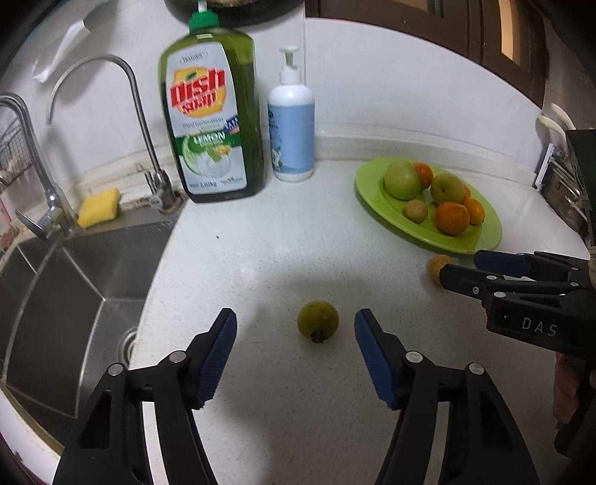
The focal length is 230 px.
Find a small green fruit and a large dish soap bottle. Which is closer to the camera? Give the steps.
Small green fruit: at (317, 321), depth ≈ 14.2 cm
Large dish soap bottle: at (214, 112), depth ≈ 19.5 cm
Compare the depths: 14.2 < 19.5
Closer: small green fruit
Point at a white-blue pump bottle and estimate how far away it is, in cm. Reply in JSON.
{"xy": [291, 123], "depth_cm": 24.5}
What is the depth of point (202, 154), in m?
0.226
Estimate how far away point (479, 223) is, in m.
0.226
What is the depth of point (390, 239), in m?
0.228
